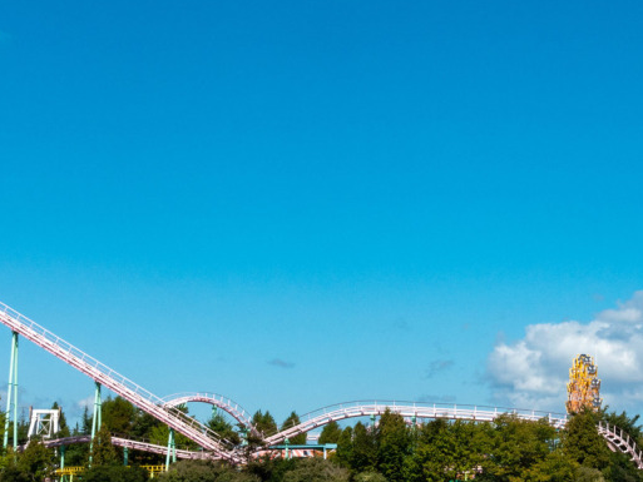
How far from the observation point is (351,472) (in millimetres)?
67169

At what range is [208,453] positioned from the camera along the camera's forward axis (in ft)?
240

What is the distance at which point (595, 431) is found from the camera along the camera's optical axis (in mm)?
78945

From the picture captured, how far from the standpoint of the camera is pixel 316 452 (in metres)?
76.6

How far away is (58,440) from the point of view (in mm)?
80800

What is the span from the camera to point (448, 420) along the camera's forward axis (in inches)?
2864

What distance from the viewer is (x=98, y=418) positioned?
7280cm

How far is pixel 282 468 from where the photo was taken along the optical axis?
6849 centimetres

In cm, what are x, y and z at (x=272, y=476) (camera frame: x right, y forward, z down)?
(-278, 6904, 1424)

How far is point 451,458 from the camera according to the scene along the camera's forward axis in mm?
66908

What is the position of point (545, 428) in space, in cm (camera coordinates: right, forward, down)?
(1458, 7123, 1214)

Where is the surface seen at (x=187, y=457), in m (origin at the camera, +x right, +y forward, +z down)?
(-7.91, 69.23, 13.03)
